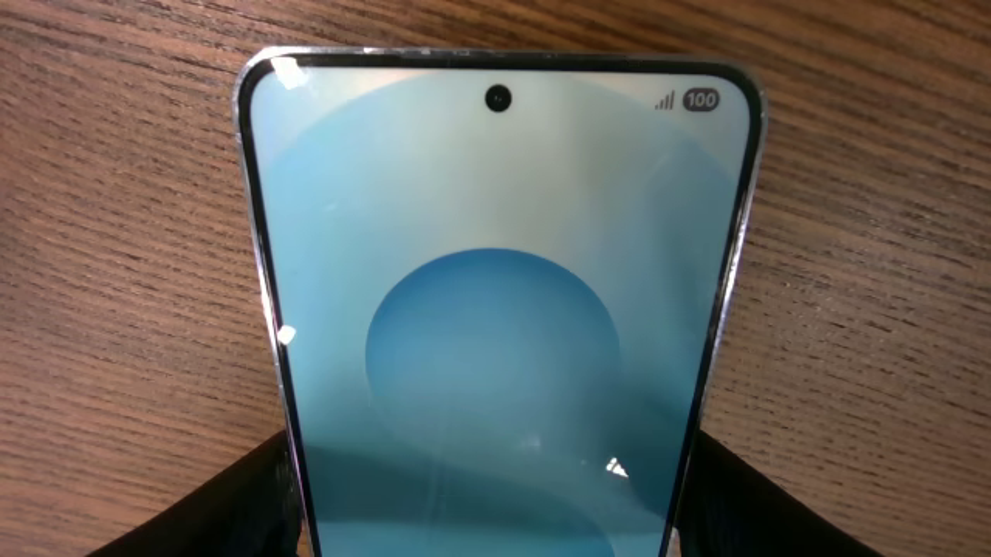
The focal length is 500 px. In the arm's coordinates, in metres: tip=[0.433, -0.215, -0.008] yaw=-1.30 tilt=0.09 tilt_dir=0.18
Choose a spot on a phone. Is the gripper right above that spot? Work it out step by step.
Phone: pixel (500, 192)
Where the gripper would land: (491, 457)
Gap right in the image: about 0.001 m
Gap up in the image: about 0.053 m
Image right, in the arm's axes = (cos(yaw), sin(yaw)) = (cos(-1.30), sin(-1.30)) = (0.267, -0.964)
Image up, in the arm's axes = (-sin(yaw), cos(yaw)) = (0.964, 0.267)
Move = gap right * image right + gap up * image up = 0.001 * (0.267, -0.964) + 0.053 * (0.964, 0.267) = (0.051, 0.013) m
Target = tip + move = (0.433, -0.215) + (0.051, 0.013) = (0.484, -0.202) m
Distance to move = sqrt(0.051^2 + 0.013^2) = 0.053 m
Lined up (within 0.02 m)? 0.053 >= 0.02, so no
